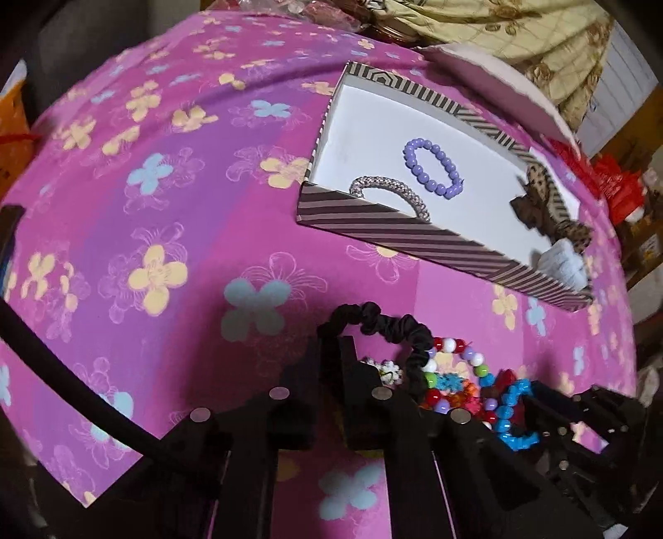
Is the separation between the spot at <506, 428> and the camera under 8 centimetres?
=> nope
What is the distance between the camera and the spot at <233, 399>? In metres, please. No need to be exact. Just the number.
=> 0.11
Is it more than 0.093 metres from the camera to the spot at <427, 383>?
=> yep
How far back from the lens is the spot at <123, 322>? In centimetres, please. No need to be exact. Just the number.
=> 11
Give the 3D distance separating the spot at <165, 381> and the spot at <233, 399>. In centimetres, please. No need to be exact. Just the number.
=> 4
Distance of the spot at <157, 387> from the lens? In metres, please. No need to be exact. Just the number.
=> 0.10
